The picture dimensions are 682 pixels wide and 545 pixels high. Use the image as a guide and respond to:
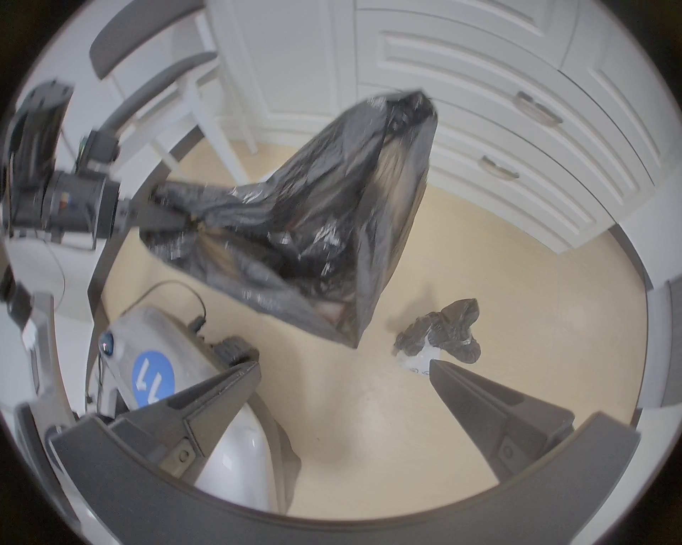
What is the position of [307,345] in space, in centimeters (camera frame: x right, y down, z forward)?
(-7.5, 16.6, 40.1)

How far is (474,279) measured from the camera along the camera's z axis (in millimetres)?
418

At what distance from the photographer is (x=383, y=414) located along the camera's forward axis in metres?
0.339

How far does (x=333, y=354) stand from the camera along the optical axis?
15.42 inches

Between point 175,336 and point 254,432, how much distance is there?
17.4 cm

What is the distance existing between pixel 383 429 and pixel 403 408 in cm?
6.7

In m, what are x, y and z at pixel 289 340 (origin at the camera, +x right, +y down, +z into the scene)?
(-0.119, 0.158, 0.407)

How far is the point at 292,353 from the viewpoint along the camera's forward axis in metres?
0.398

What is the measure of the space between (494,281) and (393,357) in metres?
0.344

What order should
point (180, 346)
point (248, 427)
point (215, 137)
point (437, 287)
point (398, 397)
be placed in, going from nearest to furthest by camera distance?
point (248, 427) → point (180, 346) → point (215, 137) → point (398, 397) → point (437, 287)

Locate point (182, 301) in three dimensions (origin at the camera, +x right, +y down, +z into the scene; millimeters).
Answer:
(-496, 90, 462)

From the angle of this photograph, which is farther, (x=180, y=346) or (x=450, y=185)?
(x=450, y=185)

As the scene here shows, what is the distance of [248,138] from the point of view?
0.583 m

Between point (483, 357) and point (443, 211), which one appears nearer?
point (483, 357)

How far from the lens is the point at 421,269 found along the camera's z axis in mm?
438

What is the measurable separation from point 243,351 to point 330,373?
0.628 feet

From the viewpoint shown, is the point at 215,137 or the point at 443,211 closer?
the point at 215,137

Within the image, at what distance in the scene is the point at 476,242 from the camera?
449mm

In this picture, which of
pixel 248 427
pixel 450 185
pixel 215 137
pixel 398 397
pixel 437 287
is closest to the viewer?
pixel 248 427

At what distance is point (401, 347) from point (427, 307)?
5.46 inches

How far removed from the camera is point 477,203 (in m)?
0.476

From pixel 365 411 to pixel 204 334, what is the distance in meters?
0.461

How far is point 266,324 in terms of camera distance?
423 mm
